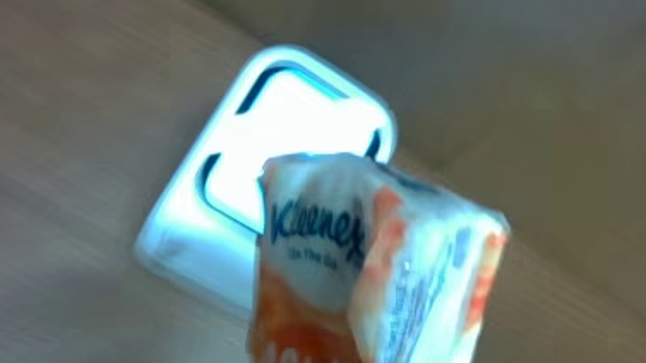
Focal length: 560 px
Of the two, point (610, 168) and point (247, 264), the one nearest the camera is point (247, 264).
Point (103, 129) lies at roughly 34.2 centimeters from the camera.
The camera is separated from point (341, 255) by 9.8 centimeters.
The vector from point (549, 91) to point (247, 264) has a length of 20.2 centimeters.
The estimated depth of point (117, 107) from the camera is 34.9 centimeters.
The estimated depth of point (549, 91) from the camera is 32.3 centimeters.
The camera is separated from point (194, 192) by 28.3 centimeters.
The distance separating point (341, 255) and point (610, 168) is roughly 31.2 centimeters.
